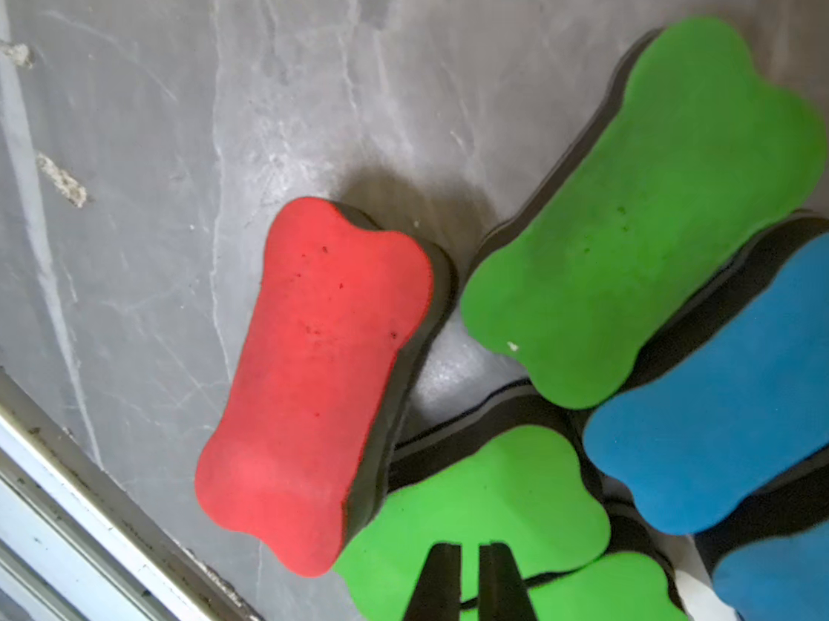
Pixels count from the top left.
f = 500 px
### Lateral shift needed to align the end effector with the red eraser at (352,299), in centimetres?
2.3 cm to the left.

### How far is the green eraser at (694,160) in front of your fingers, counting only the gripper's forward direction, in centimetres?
2.9 cm.

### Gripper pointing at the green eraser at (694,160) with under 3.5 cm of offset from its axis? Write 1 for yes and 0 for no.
0

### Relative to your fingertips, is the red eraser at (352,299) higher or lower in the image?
Higher.

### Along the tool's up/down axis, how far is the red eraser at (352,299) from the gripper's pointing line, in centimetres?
3.9 cm up.

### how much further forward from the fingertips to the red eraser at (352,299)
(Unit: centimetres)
2.9 cm.

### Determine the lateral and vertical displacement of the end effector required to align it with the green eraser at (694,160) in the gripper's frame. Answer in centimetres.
4.2 cm to the right / 6.6 cm up.

